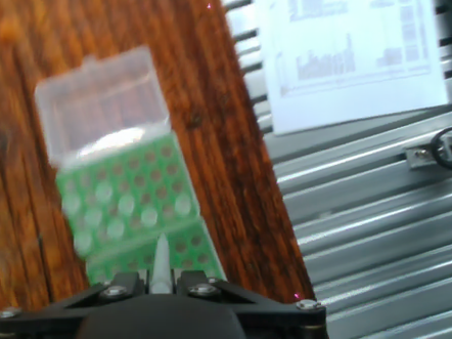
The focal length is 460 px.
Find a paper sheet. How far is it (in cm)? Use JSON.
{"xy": [348, 37], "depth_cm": 56.3}
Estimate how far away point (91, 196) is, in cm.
44.0
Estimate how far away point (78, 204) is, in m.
0.437
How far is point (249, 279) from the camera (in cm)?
57.0
